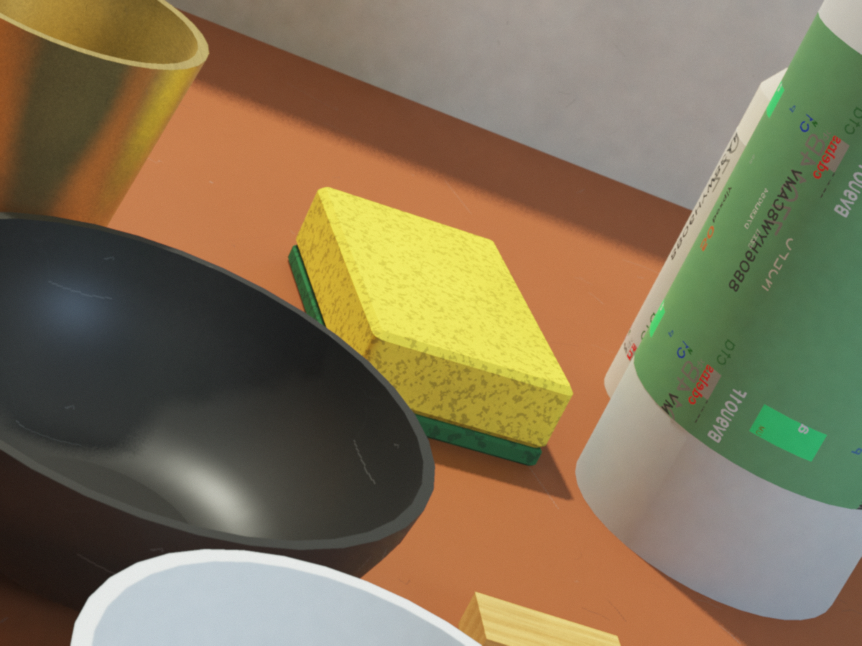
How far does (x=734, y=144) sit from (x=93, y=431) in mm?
250

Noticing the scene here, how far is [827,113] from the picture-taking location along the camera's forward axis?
54.2 centimetres

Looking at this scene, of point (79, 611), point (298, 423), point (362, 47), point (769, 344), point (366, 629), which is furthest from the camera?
point (362, 47)

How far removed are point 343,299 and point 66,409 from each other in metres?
0.13

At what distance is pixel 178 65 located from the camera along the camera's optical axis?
512 millimetres

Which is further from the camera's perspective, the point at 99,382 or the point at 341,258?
the point at 341,258

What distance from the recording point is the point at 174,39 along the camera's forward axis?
54.7 centimetres

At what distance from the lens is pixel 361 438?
493 mm

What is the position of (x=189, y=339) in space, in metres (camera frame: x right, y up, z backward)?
(-0.061, -0.004, -0.514)

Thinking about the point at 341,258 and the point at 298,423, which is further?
the point at 341,258

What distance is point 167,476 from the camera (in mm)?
499

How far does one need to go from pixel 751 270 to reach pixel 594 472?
0.272ft

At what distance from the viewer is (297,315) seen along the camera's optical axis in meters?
0.51

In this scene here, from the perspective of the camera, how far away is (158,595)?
1.076 feet

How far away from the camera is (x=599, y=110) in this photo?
0.89m

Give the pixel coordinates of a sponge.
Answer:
(432,323)

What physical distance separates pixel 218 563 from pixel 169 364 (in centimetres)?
18.1

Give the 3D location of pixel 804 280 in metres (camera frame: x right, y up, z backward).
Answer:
(0.101, 0.012, -0.547)
